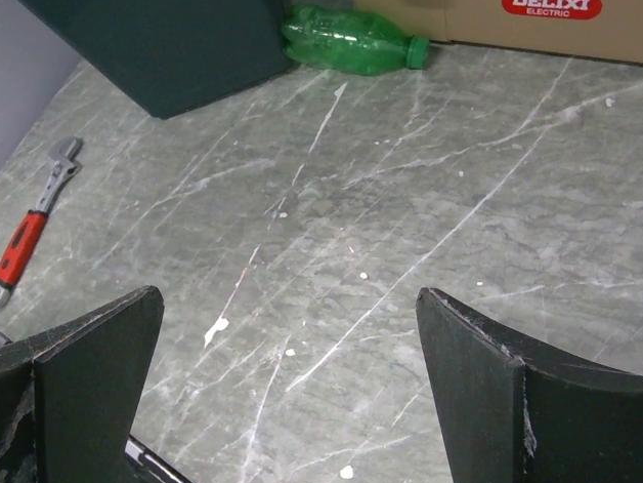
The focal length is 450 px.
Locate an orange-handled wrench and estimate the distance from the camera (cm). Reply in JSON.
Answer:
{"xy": [29, 233], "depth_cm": 56.2}

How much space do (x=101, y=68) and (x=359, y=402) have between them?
0.45 meters

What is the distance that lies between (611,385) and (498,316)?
30.5 centimetres

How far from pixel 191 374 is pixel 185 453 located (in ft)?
0.22

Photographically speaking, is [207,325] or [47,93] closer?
[207,325]

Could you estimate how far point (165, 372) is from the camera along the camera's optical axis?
1.401 feet

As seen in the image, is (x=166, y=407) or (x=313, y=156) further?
(x=313, y=156)

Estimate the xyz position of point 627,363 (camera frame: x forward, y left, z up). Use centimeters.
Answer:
(31.4, -21.2, -8.5)

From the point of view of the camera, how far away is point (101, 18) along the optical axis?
44.0cm

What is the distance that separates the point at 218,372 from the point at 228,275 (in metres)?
0.10

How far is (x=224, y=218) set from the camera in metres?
0.48

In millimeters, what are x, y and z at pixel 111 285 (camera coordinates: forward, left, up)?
(497, 241, -50)

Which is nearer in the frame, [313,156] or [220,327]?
[220,327]

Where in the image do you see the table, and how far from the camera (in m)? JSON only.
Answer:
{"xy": [289, 306], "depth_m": 0.415}

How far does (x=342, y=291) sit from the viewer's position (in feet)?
1.33

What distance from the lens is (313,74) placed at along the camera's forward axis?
1.751 ft

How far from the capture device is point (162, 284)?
47.3 centimetres

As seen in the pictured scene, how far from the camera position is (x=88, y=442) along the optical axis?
100 mm

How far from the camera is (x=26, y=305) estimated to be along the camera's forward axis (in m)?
0.53
